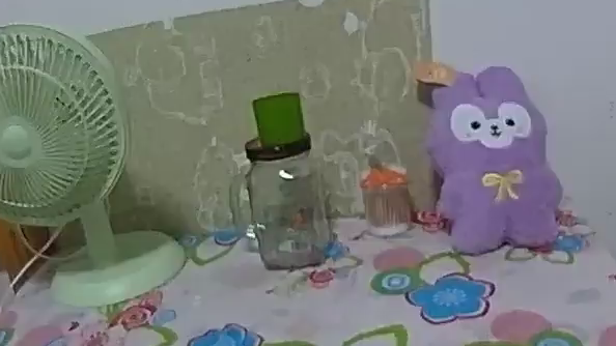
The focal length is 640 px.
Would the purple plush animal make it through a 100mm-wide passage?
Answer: no
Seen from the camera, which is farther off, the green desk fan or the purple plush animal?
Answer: purple plush animal
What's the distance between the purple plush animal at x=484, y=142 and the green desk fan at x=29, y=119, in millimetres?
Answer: 471
